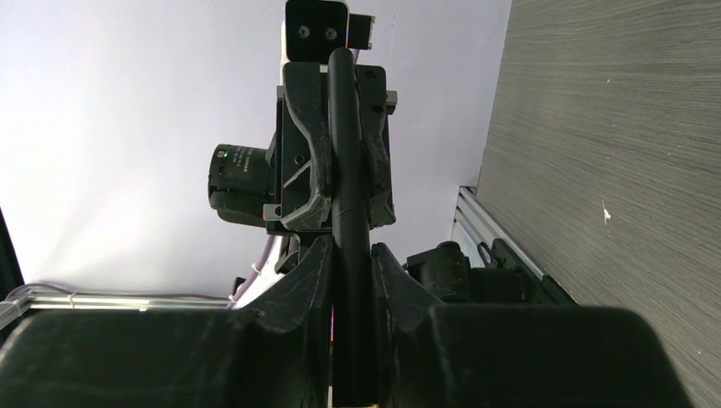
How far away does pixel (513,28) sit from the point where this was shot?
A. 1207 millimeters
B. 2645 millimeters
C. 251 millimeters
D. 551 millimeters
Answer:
D.
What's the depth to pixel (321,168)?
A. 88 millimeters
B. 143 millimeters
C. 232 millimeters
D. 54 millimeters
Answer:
B.
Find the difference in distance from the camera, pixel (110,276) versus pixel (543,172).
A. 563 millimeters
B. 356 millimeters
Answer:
B.
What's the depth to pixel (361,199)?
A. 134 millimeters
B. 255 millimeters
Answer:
A.
